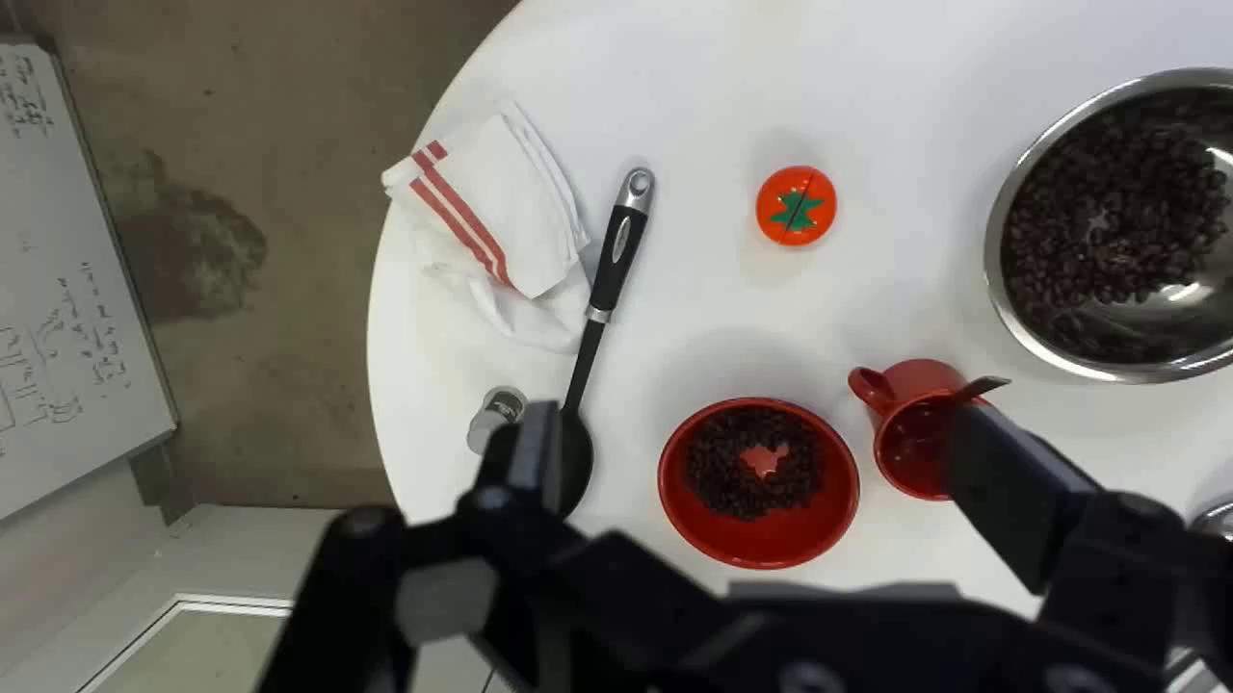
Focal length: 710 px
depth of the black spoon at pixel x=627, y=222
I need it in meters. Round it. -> Estimated at 0.57 m.
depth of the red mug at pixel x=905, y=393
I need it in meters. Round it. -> Estimated at 0.50 m.
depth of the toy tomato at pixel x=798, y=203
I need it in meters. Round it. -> Estimated at 0.52 m.
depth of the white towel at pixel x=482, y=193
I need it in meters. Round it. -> Estimated at 0.57 m.
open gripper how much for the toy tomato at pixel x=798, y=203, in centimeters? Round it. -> Probably around 6 cm.
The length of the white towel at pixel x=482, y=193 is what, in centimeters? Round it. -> It comes to about 20 cm.
